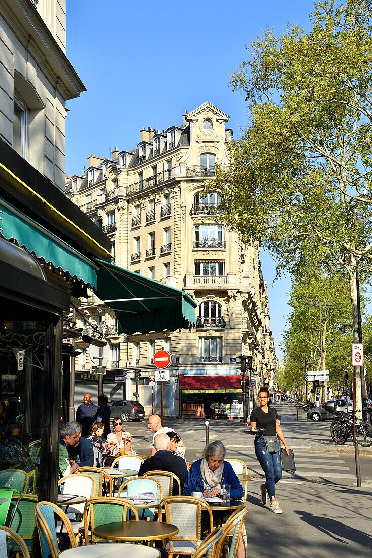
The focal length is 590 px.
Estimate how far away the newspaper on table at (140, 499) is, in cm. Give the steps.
Endpoints: (128, 500), (155, 496)
Physical size ≈ 28.7 cm
Apparent size = √((155 - 128)² + (500 - 496)²) = 27 px
Distance = focal length · physical size / apparent size = 590 · 28.7 / 27 = 627.1 cm
